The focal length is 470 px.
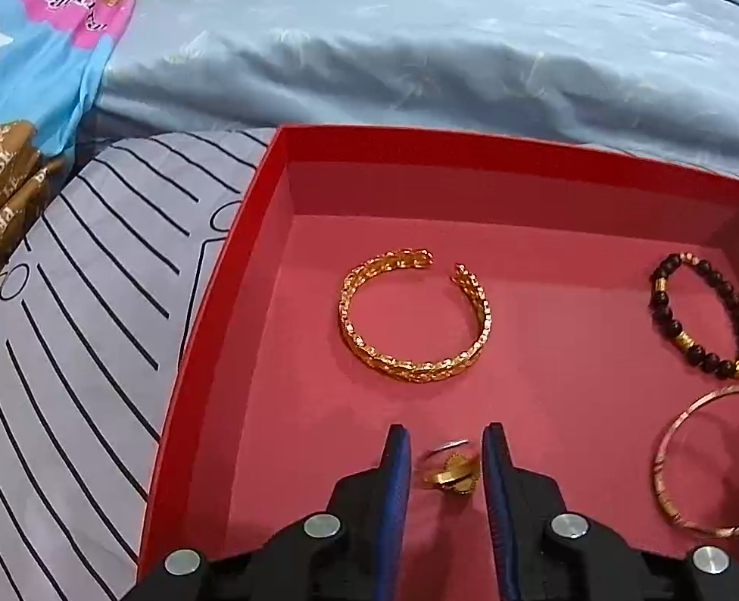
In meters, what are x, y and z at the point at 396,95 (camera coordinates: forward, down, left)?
(0.321, -0.151, -0.016)

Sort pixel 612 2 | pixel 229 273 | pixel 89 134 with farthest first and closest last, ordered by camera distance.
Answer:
pixel 612 2 > pixel 89 134 > pixel 229 273

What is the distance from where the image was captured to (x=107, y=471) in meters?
0.148

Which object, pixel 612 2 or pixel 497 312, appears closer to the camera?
pixel 497 312

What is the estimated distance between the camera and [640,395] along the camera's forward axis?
15.4 centimetres

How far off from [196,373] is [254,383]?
0.045m

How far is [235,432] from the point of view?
14.6 centimetres

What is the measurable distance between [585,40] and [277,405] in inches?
14.39

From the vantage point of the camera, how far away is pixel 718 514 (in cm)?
11.9

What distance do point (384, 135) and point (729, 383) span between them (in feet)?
0.600

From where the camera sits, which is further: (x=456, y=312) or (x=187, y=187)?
(x=187, y=187)

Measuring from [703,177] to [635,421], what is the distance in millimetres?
126

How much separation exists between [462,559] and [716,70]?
18.81 inches

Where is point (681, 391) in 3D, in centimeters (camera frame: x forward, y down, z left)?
(15.3, 3.6, -12.3)

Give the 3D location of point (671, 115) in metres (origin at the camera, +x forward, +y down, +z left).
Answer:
(0.293, -0.153, -0.234)

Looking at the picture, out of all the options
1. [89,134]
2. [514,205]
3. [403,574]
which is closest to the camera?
[403,574]

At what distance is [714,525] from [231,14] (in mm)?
478

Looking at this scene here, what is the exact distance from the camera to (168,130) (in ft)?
1.101

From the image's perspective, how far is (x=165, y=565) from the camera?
0.217ft

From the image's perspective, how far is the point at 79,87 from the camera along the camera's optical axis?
0.977 feet

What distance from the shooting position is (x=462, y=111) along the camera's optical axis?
1.063ft

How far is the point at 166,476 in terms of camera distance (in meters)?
0.100
